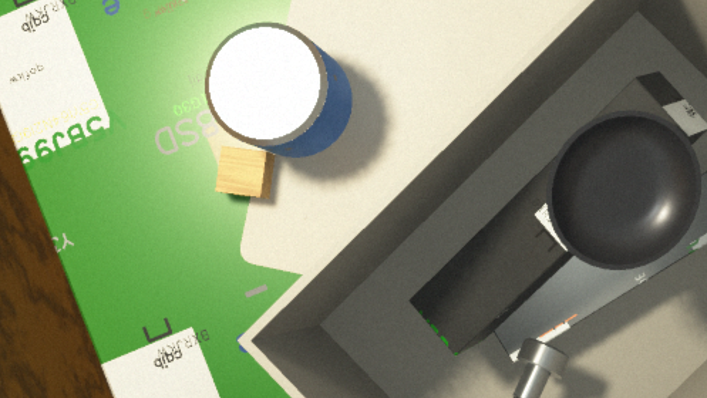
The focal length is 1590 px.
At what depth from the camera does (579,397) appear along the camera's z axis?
1012mm

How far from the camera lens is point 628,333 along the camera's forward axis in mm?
1010

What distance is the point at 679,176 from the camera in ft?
2.820

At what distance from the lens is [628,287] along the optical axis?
3.169ft

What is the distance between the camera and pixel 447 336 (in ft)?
3.090

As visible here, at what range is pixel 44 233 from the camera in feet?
5.470

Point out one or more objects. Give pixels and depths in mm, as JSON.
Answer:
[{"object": "can", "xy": [278, 90], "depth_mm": 939}, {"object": "bowl", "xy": [623, 189], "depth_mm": 863}]

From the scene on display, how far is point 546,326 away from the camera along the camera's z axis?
97.2cm

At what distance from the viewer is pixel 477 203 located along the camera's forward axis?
3.369 ft

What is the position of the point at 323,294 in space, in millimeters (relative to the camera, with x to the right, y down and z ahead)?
(-17, 55, 918)

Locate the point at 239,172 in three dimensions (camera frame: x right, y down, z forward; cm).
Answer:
(-7.3, -1.7, 102.3)
